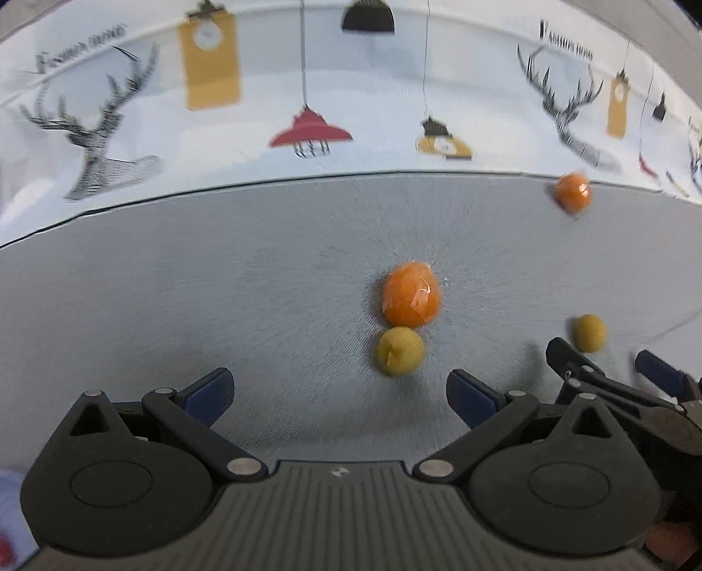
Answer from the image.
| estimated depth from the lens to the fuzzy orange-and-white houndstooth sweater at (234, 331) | No fuzzy orange-and-white houndstooth sweater in this image. |
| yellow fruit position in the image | (400, 351) |
